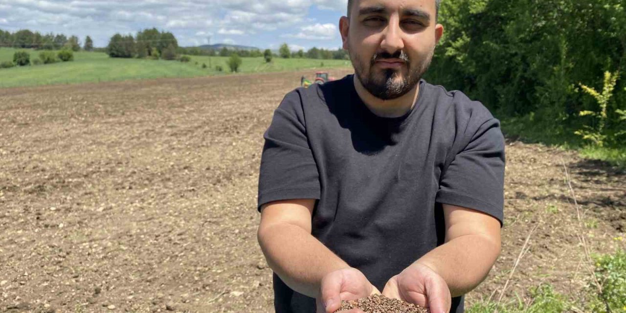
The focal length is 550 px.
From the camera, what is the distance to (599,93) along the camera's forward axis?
1009 cm

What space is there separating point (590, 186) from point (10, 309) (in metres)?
6.95

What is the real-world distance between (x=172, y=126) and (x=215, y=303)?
1026 cm

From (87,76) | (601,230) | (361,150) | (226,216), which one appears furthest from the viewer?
(87,76)

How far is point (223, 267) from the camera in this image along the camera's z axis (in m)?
5.39

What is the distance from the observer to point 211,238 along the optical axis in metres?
6.16

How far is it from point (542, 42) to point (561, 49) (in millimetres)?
1256

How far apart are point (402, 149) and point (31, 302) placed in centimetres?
431

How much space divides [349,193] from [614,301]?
257 centimetres

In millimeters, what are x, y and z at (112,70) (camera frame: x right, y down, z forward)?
(-20082, -8656, 55125)

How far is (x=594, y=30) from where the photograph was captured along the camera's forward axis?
10367 millimetres

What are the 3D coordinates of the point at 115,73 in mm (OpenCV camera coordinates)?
(-18814, -7884, 52281)

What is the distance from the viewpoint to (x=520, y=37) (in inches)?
480

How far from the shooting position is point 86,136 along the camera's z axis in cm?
1273

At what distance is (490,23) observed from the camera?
49.0ft

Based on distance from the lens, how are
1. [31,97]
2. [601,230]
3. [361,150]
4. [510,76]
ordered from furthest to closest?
[31,97] > [510,76] > [601,230] > [361,150]

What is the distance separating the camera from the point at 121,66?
60312 mm

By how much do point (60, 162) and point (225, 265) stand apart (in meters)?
5.96

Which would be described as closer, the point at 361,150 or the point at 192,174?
the point at 361,150

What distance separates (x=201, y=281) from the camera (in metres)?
5.12

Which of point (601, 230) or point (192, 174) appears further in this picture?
point (192, 174)

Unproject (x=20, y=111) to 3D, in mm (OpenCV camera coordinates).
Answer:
(-9709, -1484, 18234)

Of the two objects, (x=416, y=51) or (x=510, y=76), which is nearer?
(x=416, y=51)
